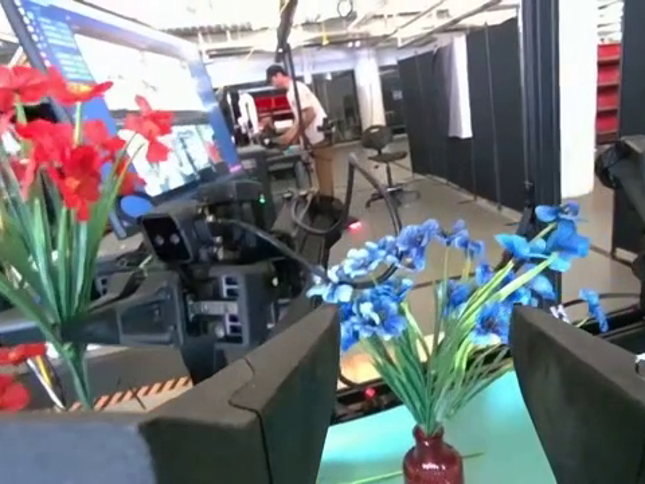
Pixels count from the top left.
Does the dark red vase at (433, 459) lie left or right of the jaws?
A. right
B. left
A

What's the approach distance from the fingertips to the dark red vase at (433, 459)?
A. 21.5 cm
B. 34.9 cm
A

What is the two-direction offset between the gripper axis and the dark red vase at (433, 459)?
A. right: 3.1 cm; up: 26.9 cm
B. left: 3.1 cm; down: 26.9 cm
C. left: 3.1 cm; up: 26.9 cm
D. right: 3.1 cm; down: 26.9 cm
D

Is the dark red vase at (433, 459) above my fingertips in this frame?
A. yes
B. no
B

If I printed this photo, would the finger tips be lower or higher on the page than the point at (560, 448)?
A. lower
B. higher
B

